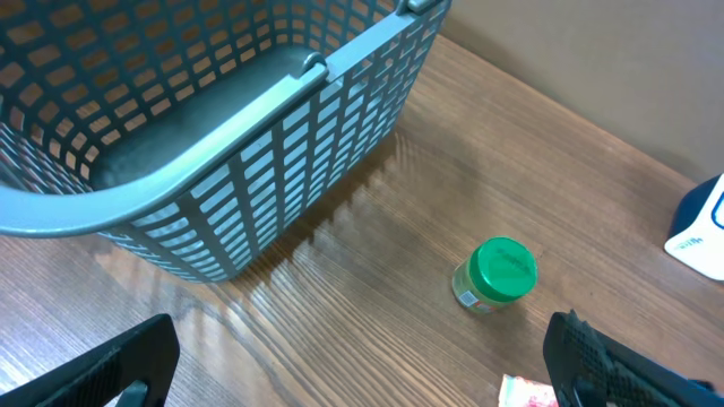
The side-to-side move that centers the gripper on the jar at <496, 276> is 136 mm to the right.
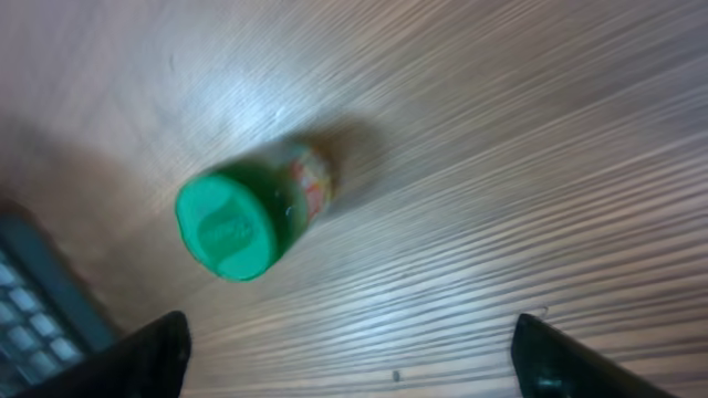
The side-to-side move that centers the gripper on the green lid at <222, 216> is 67 mm to the left.
